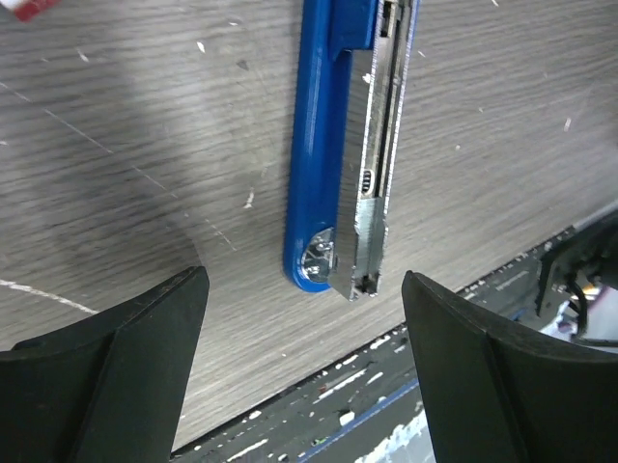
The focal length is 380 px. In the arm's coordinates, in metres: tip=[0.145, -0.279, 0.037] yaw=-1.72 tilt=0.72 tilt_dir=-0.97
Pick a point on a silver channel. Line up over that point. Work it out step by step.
Silver channel: pixel (381, 183)
Where the gripper would land: (273, 251)
Error right in the image ~ 0.029 m
Error up in the image ~ 0.035 m
Image right, in the arm's axes = (cos(yaw), sin(yaw)) = (cos(-1.72), sin(-1.72)) = (-0.149, -0.989)
Image up, in the arm's axes = (-sin(yaw), cos(yaw)) = (0.989, -0.149)
Move = error right * image right + error up * image up = 0.029 * (-0.149, -0.989) + 0.035 * (0.989, -0.149) = (0.030, -0.034) m
Goal = tip + move = (0.145, -0.279) + (0.030, -0.034) = (0.175, -0.313) m
Length of the move = sqrt(0.030**2 + (-0.034)**2) = 0.045 m
Lined up already (within 0.02 m)? 0.045 >= 0.02, so no
